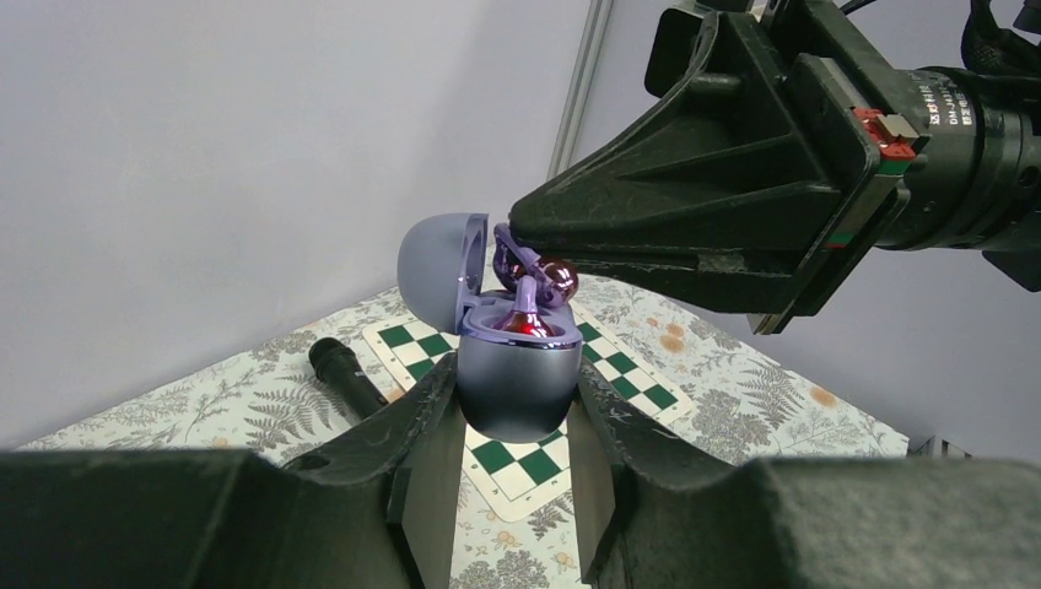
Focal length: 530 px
Which sits in front relative to the camera, the black microphone seen at column 334, row 361 or the lid seen at column 442, row 250?
A. the black microphone
B. the lid
Answer: B
Do you know how wide the lid seen at column 442, row 250 is?
A. 18 mm
B. 66 mm
C. 34 mm
D. 126 mm
Answer: A
Judging from the image, how far is the lid seen at column 442, row 250 from the lilac charging case seen at column 518, row 368?
A. 101 mm
B. 15 mm
C. 54 mm
D. 29 mm
Answer: D
